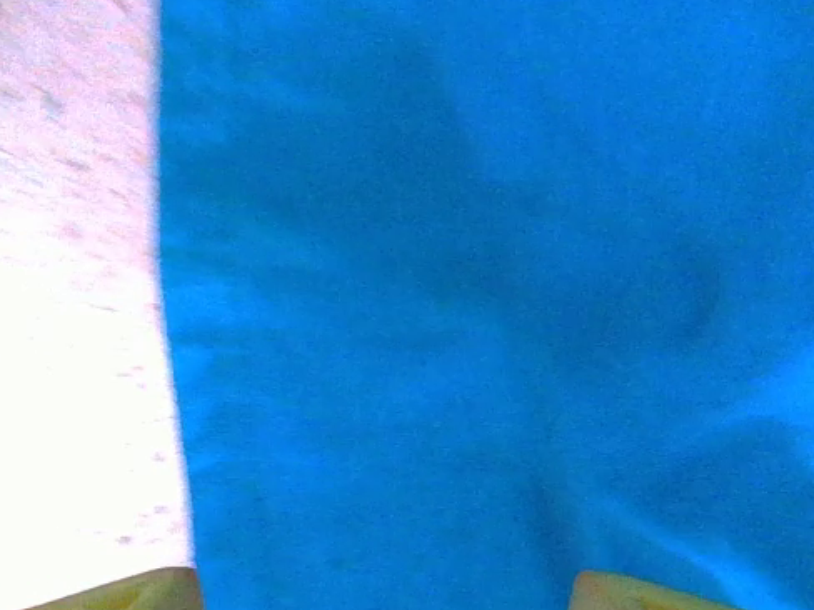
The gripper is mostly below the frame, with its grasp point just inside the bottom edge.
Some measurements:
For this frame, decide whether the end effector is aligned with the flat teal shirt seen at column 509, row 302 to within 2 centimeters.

no

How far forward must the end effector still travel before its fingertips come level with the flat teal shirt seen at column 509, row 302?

2.9 inches

